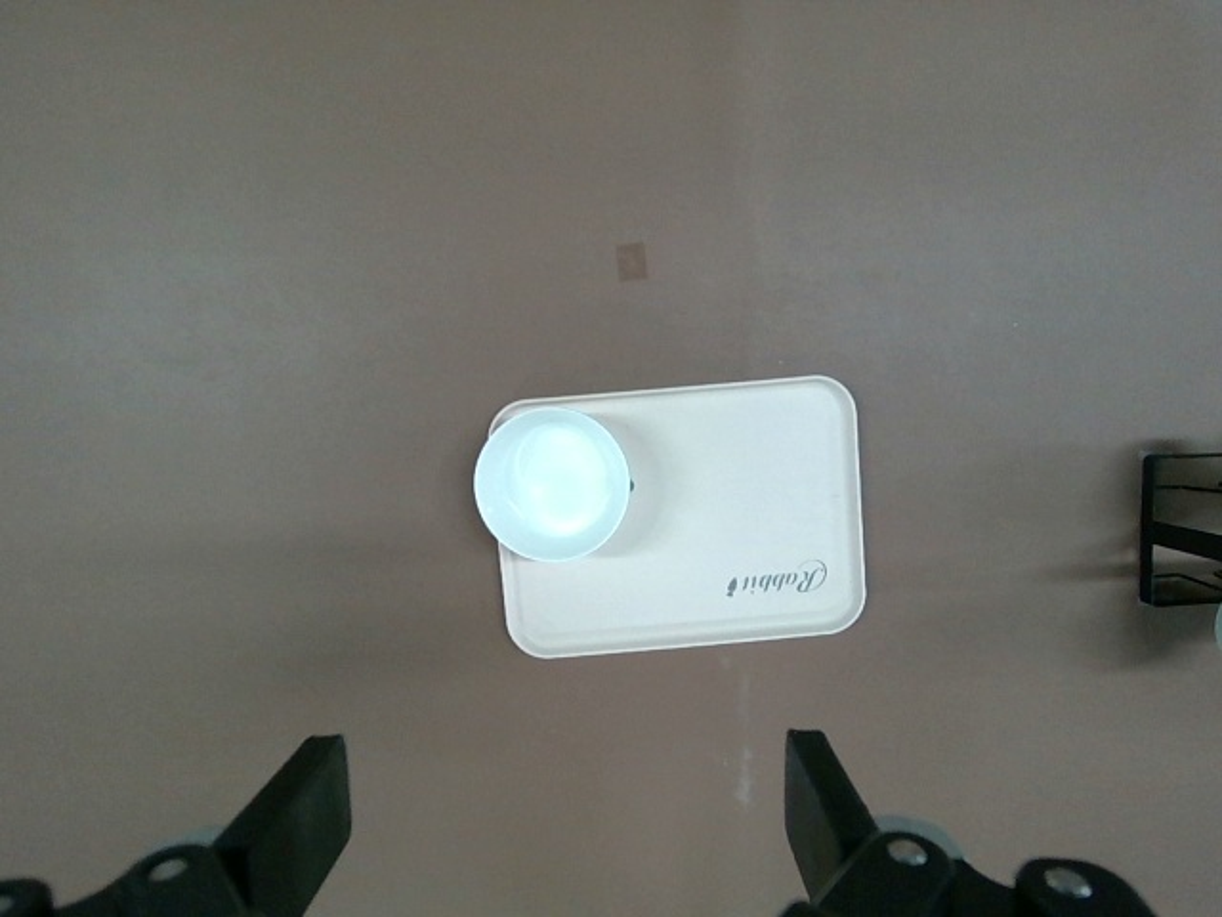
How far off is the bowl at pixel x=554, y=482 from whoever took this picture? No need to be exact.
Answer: The bowl at pixel x=554, y=482 lies at roughly 24 in from the camera.
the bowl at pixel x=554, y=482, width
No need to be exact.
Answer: The width across the bowl at pixel x=554, y=482 works out to 5 in.
